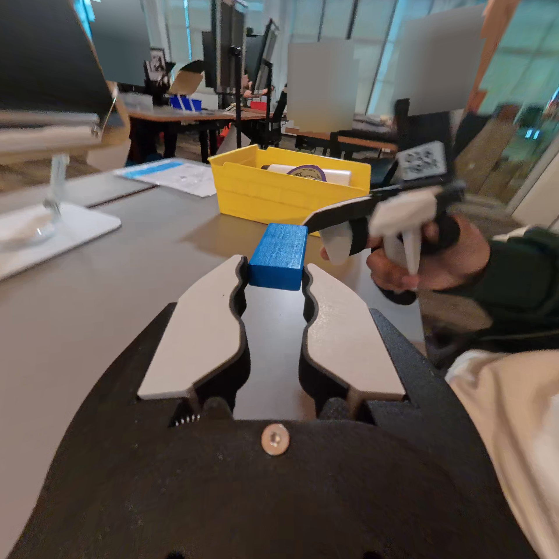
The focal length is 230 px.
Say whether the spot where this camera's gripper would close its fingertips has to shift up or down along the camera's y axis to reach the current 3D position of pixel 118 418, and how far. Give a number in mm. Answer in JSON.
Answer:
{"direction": "down", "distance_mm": 43}

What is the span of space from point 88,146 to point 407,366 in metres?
0.42

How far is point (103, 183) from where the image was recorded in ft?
1.81

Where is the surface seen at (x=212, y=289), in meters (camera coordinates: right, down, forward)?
(-0.029, 0.004, 0.101)

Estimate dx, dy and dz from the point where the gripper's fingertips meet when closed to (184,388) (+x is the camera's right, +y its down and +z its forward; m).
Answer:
(-0.024, 0.039, -0.080)

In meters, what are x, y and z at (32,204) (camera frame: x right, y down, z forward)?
(-0.453, -0.137, 0.429)

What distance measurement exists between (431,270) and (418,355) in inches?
7.96

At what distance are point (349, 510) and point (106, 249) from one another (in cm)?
41.2

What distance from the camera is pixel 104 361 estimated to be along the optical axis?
0.21 meters

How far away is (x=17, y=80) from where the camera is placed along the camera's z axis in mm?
248

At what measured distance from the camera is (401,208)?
0.487 ft

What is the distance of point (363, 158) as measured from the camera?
6.351ft

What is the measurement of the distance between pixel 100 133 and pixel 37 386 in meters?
0.30

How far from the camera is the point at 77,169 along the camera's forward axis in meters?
2.76

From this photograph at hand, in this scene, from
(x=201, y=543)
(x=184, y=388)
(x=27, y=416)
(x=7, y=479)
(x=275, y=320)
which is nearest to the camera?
(x=201, y=543)

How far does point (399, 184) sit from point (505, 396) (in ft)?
0.73

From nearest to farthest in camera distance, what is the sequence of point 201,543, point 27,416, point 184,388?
1. point 201,543
2. point 184,388
3. point 27,416

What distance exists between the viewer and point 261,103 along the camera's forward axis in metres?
3.87

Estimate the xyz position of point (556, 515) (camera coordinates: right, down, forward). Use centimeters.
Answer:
(18.6, 15.8, 15.7)

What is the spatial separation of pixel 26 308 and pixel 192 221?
26.0cm

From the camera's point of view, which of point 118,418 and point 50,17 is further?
point 50,17

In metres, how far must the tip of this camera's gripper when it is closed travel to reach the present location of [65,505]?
0.12

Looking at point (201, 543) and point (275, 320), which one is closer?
point (201, 543)

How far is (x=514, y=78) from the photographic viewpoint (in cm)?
392.4

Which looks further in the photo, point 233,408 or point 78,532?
point 233,408

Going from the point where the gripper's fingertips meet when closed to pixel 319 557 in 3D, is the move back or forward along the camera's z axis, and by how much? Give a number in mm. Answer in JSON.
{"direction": "back", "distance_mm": 108}

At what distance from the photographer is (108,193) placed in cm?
50.4
